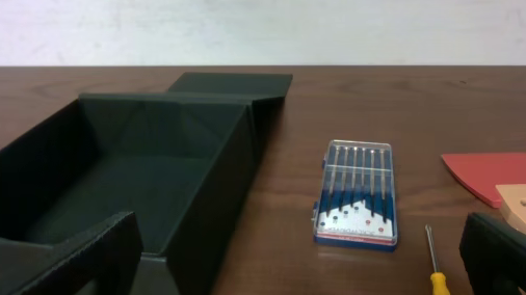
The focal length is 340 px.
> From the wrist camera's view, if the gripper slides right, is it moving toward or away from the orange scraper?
toward
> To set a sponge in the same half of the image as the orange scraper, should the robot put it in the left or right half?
right
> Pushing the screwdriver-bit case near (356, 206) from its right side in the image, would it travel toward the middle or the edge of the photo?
the middle
